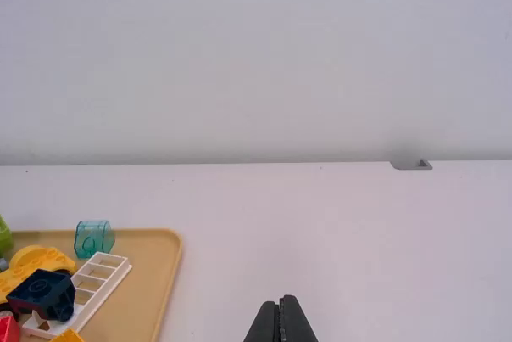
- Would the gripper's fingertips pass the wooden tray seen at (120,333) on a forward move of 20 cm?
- Yes.
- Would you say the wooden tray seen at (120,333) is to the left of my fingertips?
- Yes.
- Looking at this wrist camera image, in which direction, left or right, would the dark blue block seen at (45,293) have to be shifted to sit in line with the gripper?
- Right.
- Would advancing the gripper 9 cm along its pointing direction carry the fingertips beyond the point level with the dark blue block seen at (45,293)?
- No.
